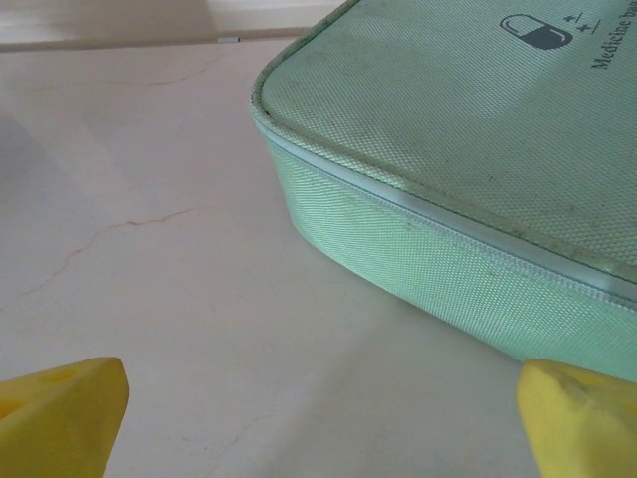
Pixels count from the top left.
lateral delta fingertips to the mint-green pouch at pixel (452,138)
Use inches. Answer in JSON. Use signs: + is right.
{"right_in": 2.0}
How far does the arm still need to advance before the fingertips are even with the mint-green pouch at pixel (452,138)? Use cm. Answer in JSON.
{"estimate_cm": 8.6}
